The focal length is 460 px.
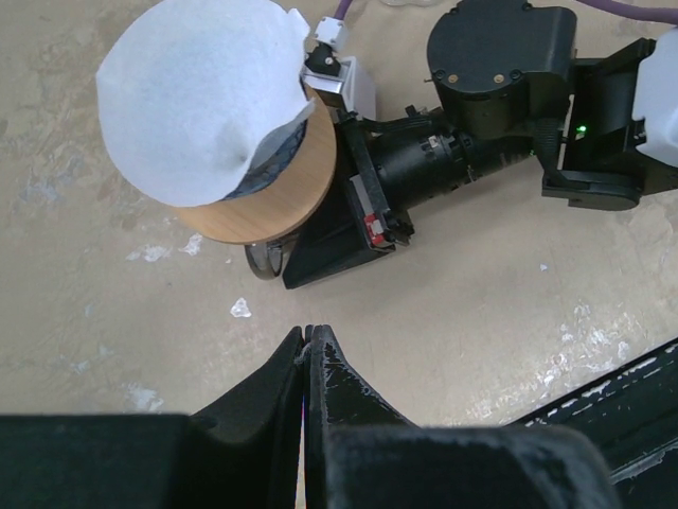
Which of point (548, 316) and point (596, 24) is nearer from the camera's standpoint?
point (548, 316)

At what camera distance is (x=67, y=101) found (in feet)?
1.363

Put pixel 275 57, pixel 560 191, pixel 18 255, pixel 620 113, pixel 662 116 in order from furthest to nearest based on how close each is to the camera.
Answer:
1. pixel 18 255
2. pixel 560 191
3. pixel 620 113
4. pixel 662 116
5. pixel 275 57

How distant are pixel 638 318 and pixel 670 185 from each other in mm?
151

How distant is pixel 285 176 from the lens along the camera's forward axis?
10.76 inches

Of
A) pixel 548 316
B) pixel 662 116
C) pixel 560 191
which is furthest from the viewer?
pixel 548 316

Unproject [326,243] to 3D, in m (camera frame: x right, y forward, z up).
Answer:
(-0.009, 0.334, 0.008)

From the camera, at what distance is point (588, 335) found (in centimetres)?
36.5

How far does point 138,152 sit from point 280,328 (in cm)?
20.7

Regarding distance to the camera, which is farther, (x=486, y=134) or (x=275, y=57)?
(x=486, y=134)

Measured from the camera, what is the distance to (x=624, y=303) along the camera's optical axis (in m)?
0.367

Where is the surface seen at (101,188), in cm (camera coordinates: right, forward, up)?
(-21.2, 40.2, 5.9)

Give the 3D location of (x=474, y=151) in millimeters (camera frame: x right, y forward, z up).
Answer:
(86, 290, 65)

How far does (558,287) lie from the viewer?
14.60 inches

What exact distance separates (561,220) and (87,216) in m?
0.409

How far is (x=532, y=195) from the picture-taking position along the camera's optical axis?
15.04 inches

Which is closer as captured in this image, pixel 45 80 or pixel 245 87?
pixel 245 87

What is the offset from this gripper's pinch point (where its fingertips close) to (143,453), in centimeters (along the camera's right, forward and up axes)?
(-0.6, -11.5, 1.2)

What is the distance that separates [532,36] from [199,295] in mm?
303

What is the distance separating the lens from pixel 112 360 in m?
0.382

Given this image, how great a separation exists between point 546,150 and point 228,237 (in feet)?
0.632

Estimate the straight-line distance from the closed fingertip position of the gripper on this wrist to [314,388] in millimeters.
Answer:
51

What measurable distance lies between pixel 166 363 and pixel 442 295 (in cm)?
23.6

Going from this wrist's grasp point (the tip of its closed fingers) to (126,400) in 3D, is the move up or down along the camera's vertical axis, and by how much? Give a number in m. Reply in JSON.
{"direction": "down", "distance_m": 0.095}

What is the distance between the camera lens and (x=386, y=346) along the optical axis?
37.2 cm

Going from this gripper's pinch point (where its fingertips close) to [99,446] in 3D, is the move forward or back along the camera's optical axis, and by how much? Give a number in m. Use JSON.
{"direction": "back", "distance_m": 0.115}

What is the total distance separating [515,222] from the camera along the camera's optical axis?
1.246 feet
